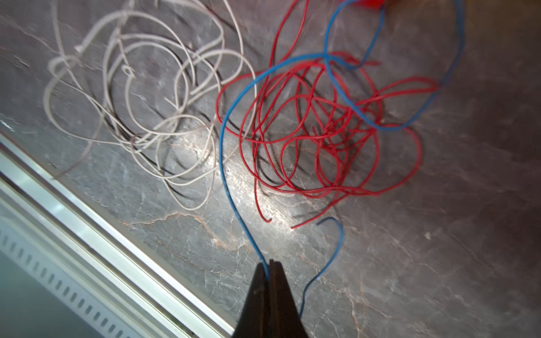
Depth reading at the spot at (106, 28)? Use metres.
Answer:
0.155 m
Depth reading at the spot at (275, 229)? Use metres.
Answer:
0.171 m
Which has more distance from the camera: the spot at (46, 88) or the spot at (365, 193)?
Answer:
The spot at (46, 88)
